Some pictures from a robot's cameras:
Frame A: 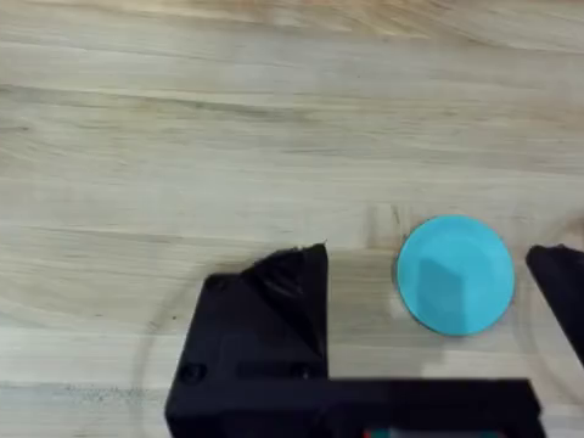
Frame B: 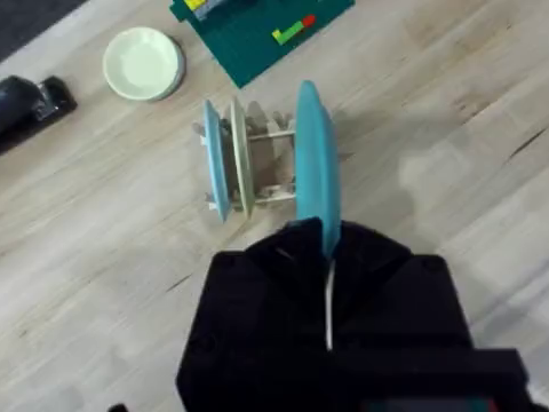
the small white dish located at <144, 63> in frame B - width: 86 mm
